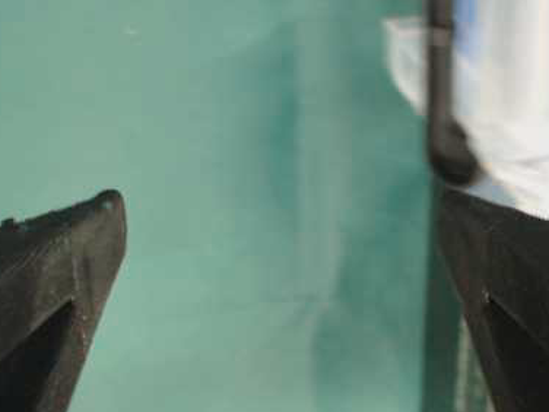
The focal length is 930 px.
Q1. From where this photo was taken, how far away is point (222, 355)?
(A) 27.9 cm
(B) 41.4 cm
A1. B

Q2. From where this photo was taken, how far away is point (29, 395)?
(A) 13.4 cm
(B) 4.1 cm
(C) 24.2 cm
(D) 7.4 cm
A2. A

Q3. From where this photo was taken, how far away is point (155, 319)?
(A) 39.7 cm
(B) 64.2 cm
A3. A

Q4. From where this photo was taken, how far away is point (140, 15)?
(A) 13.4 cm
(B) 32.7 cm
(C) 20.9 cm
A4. B

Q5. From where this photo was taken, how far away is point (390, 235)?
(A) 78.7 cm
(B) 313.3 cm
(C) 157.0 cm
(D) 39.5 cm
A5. D

